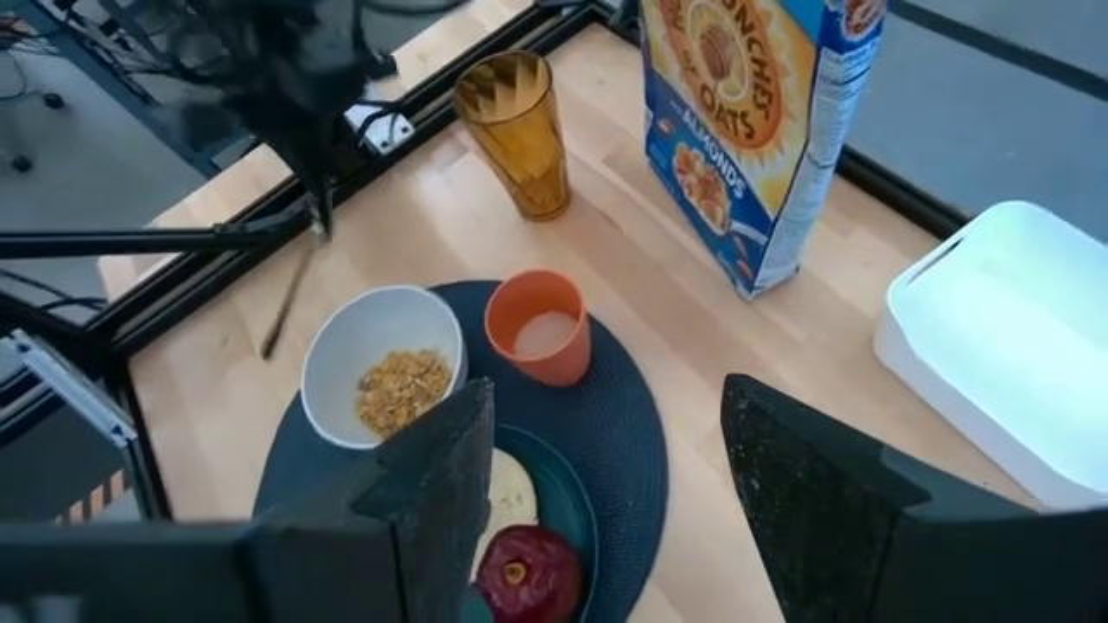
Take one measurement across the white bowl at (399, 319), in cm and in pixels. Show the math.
Real span ≈ 15.2 cm
Edge pixels: (307, 412), (451, 311)
Span in pixels = √((451 − 307)² + (412 − 311)²) = 176 px
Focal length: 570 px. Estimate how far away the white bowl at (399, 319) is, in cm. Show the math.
Distance = focal length × real span / span in pixels = 570 × 15.2 / 176 = 49.2 cm
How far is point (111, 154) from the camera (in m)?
2.34
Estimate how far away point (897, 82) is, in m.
1.65
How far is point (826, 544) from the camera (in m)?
0.07
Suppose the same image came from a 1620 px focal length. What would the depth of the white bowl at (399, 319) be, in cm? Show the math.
Distance = focal length × real span / span in pixels = 1620 × 15.2 / 176 = 139.9 cm
